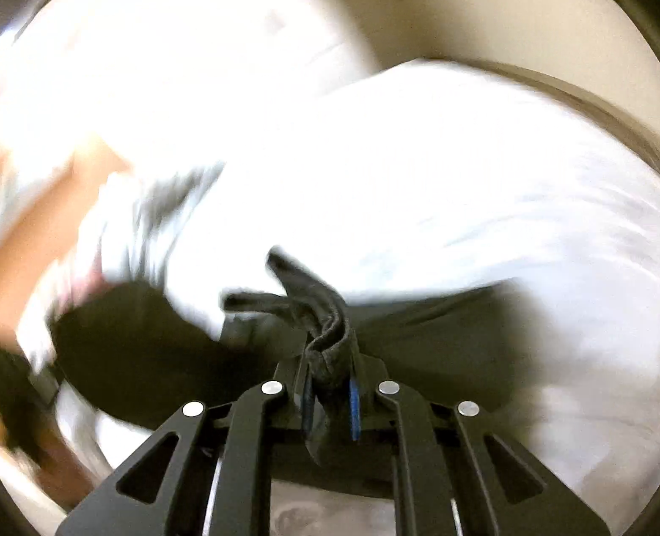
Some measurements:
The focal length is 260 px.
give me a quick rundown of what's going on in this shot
A black two-jaw gripper is pinching a bunched-up piece of dark fabric. More dark cloth lies below and behind it on a large white surface that looks like a sheet or bedding. Other blurry items are on the left, near an orange-brown area.
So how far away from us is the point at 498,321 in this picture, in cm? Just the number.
16.8
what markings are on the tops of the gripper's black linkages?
round, light silvery dots
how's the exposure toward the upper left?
It's badly overexposed there, with most of the detail washed out to white.
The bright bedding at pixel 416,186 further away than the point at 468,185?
yep
